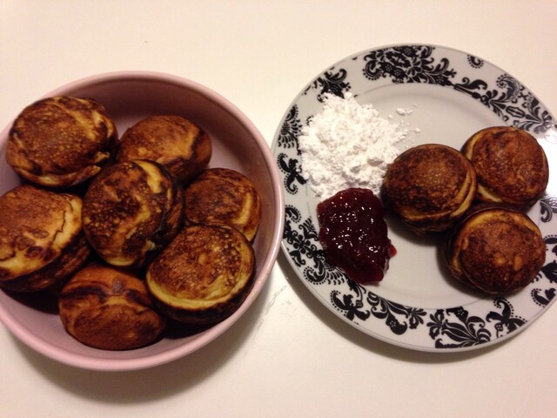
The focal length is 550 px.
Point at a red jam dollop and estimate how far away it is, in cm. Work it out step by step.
Position in the image: (355, 234)
Opposite edges: (339, 192), (372, 282)
Apparent size = √((372 − 339)² + (282 − 192)²) = 96 px
Physical size ≈ 5.9 cm
Depth = focal length × physical size / apparent size = 550 × 5.9 / 96 = 33.8 cm
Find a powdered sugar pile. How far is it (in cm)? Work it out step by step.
Position in the image: (348, 146)
Opposite edges: (302, 172), (393, 122)
Apparent size = √((393 − 302)² + (172 − 122)²) = 104 px
Physical size ≈ 6.7 cm
Depth = focal length × physical size / apparent size = 550 × 6.7 / 104 = 35.4 cm
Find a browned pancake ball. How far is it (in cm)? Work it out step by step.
Position in the image: (61, 141)
Opposite edges: (6, 156), (115, 126)
Apparent size = √((115 − 6)² + (156 − 126)²) = 113 px
Physical size ≈ 5.6 cm
Depth = focal length × physical size / apparent size = 550 × 5.6 / 113 = 27.3 cm
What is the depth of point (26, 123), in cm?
27.4
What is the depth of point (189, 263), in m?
0.27
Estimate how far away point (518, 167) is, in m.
0.34
